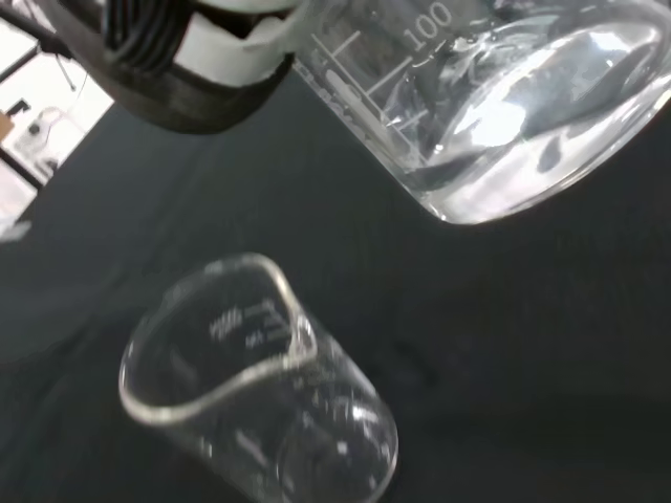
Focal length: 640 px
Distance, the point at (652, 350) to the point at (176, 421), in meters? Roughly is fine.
0.18m
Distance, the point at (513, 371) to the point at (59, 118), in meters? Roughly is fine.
1.70m
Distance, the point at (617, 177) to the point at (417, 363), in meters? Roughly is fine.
0.13m
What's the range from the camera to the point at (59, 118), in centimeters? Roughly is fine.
171cm
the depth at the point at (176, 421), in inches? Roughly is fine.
8in
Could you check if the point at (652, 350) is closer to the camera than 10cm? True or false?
false
